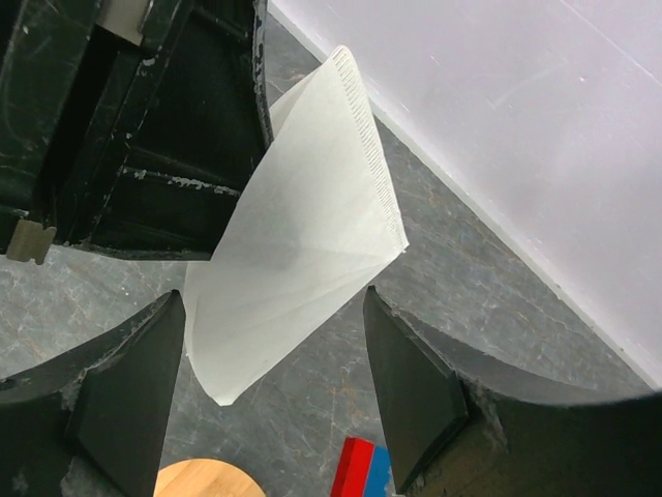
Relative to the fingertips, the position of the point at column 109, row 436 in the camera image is lower.
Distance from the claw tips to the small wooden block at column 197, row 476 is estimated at 245 millimeters.
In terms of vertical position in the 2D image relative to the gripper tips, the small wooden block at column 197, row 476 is further down.
